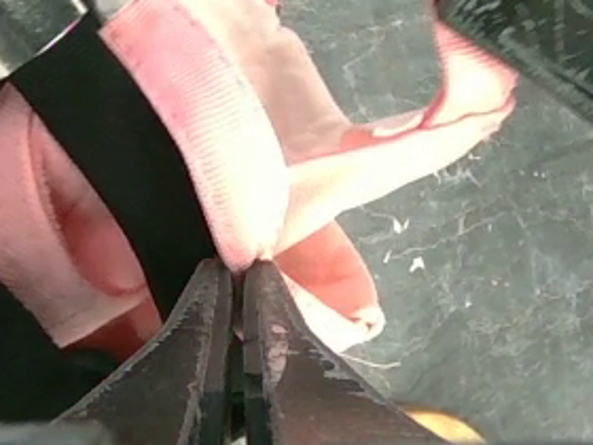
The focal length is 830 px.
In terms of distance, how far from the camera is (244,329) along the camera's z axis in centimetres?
11.2

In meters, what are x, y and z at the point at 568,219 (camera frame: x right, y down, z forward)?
(0.173, -0.003, 0.540)

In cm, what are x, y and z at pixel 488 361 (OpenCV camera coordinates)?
(11.0, 7.9, 48.9)

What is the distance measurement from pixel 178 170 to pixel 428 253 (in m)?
0.329

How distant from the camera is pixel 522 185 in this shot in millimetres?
512

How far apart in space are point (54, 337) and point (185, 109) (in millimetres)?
48

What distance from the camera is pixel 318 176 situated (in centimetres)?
15.2

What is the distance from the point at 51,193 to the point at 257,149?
0.038 metres

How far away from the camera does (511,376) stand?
0.501 metres

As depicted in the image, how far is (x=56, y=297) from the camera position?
0.147m

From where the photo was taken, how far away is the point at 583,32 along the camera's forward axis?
0.138 m

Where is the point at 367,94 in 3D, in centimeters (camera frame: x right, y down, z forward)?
(3.7, -6.8, 43.4)

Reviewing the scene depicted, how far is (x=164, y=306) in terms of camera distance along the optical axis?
0.150 meters

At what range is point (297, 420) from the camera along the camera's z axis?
0.080 meters

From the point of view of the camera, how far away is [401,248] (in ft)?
1.468

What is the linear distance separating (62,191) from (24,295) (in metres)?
0.020

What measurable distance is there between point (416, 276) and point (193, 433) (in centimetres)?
38.5

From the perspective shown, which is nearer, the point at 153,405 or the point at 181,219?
the point at 153,405

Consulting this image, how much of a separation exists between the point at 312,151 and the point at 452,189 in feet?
1.063
